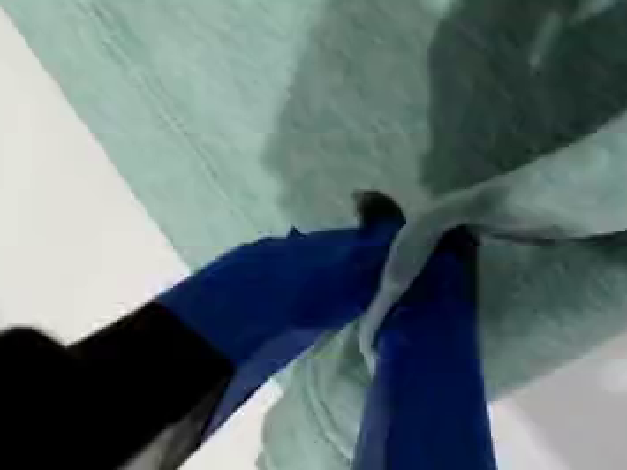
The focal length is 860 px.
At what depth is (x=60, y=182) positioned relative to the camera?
215 millimetres

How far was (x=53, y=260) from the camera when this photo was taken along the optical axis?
9.00 inches

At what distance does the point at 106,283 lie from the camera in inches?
8.72

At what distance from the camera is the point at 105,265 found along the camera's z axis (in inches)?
8.62

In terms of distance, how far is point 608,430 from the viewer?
0.147m

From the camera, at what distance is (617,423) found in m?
0.146
